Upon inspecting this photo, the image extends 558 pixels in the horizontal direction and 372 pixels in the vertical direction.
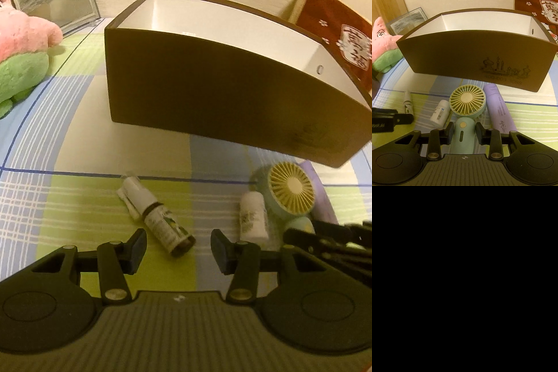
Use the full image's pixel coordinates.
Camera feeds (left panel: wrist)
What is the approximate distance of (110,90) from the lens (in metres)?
0.190

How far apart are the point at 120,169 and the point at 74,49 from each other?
29.4cm

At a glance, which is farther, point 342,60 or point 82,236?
point 342,60

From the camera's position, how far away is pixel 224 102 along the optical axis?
0.197m

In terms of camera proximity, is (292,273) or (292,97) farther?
(292,97)

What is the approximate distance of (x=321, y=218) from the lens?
21.3 centimetres

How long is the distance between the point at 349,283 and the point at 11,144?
316mm

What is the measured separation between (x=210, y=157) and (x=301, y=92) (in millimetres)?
122

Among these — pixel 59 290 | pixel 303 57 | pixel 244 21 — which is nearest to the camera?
pixel 59 290

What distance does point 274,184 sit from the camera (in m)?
0.201

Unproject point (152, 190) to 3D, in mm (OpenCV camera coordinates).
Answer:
(-32, 4, 206)

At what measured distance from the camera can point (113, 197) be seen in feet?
0.637

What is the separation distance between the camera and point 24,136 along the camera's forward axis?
0.661 feet

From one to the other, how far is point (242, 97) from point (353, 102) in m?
0.128

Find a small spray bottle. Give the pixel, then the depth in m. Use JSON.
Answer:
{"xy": [161, 217], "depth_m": 0.172}

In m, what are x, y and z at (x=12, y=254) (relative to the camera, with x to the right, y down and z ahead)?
(-0.162, 0.066, 0.144)

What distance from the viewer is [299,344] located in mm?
37

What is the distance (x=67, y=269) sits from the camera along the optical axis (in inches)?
2.72
